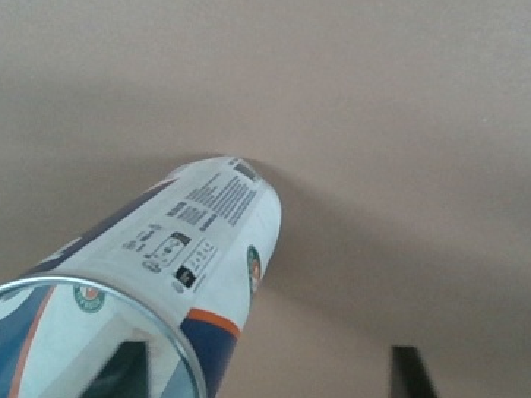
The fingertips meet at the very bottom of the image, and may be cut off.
In the wrist camera image, pointing straight at the can requires the gripper to move up.
The approach depth from the fingertips to the can is about 1.1 centimeters.
I need to move sideways to line up with the can, and the move is 3.1 centimeters to the left.
